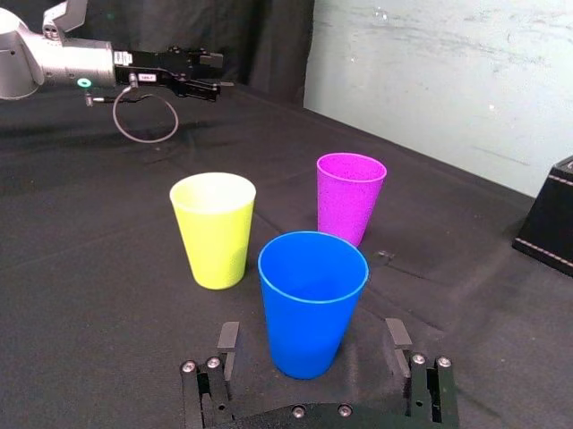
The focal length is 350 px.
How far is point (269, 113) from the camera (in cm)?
71.9
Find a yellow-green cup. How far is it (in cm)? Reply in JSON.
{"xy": [213, 229], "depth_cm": 24.8}
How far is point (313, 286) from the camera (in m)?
0.25
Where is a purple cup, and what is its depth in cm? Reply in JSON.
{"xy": [349, 194], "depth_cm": 30.0}
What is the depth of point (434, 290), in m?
0.31
